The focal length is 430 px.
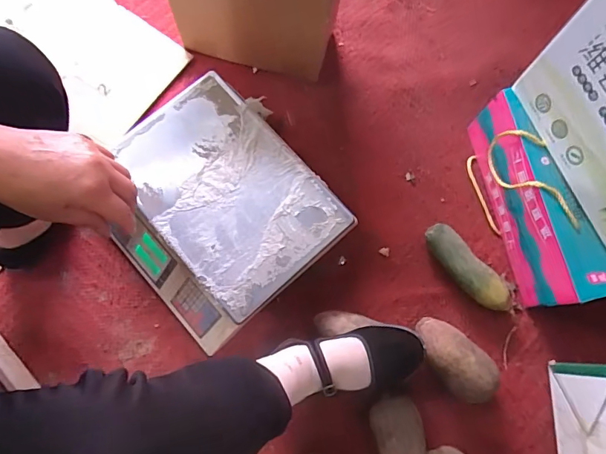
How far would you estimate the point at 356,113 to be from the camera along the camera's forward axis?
794mm

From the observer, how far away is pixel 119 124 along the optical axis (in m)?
0.80

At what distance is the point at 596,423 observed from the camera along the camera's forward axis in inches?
14.53

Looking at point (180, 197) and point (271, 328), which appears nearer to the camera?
point (180, 197)

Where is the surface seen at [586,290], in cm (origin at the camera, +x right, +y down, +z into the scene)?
(39.0, 8.7, 58.6)

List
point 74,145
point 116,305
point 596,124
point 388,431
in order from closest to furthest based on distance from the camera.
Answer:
point 74,145 → point 596,124 → point 388,431 → point 116,305

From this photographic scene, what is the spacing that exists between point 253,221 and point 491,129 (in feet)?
1.37

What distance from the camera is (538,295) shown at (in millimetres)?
666

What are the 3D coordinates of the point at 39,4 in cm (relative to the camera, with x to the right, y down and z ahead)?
(-51.2, -43.4, 82.8)

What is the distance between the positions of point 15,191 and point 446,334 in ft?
1.89

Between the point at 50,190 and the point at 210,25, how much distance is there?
481 millimetres

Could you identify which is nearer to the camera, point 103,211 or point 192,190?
point 103,211

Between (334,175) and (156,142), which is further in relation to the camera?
(334,175)

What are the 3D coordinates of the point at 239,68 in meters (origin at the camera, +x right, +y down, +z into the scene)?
(-0.119, -0.298, 0.800)

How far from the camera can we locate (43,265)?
0.70 metres

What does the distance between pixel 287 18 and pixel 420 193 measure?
0.36m

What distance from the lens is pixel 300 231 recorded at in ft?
2.07

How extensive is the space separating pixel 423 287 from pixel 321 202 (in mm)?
237

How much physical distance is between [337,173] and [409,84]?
23.5cm

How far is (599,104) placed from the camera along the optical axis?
532 millimetres

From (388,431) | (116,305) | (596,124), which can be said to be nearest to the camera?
(596,124)

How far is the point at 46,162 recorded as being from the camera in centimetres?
32.5

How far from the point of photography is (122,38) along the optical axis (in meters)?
0.83
